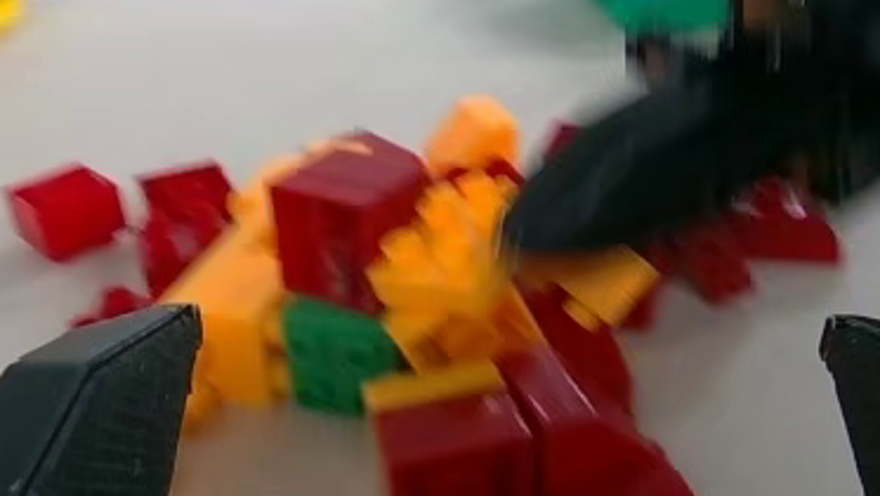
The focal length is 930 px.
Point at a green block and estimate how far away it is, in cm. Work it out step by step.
Pixel: (340, 350)
Opposite edges: (286, 349), (392, 370)
Span in pixels = sqrt((392 - 286)**2 + (370 - 349)**2) = 108 px
Real span ~ 3.0 cm
Depth = focal length * real span / span in pixels = 930 * 3.0 / 108 = 25.8 cm
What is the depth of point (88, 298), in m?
0.32
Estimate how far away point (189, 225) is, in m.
0.32
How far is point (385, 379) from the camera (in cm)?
24.4
